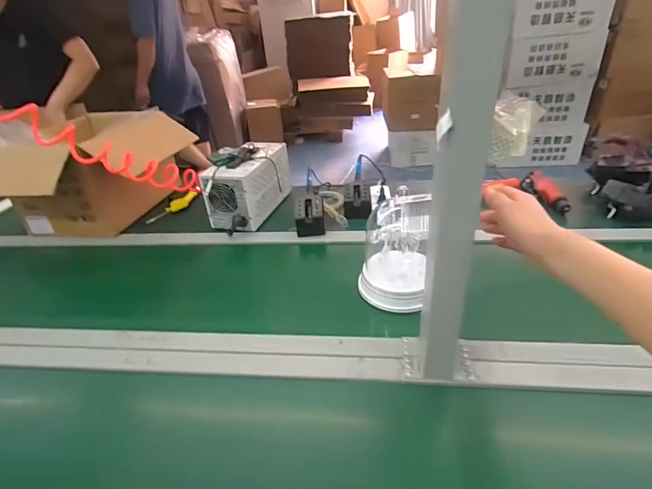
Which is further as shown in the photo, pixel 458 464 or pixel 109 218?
pixel 109 218

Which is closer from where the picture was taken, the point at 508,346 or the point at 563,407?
the point at 508,346

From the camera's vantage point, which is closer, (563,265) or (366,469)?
(563,265)

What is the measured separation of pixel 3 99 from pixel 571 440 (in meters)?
2.091

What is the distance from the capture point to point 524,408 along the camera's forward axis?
67.4 cm

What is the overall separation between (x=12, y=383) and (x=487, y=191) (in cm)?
171.5

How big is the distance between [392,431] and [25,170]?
45.24 inches

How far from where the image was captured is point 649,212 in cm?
83.6

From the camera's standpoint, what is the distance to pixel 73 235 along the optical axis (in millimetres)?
1027

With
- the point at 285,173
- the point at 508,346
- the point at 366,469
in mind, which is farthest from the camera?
the point at 285,173

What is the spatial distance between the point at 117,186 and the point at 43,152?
32.4 cm

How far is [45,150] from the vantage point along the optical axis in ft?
3.508

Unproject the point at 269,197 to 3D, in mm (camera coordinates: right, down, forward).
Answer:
(-151, -126, 999)

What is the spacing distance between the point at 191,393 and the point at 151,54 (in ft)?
7.312

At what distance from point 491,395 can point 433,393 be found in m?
0.107

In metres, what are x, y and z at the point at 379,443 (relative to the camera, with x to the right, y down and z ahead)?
(0.103, 0.384, 0.727)

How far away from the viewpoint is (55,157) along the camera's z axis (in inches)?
43.78

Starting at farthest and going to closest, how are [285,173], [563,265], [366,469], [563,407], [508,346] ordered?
[285,173], [366,469], [563,407], [508,346], [563,265]

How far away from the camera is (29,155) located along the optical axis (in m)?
1.024

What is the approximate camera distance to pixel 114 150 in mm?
1064

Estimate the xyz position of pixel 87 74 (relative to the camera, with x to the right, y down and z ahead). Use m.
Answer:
(-0.890, -0.636, 1.404)

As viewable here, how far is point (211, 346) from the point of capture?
0.649m

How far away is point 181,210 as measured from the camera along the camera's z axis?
111.3 cm
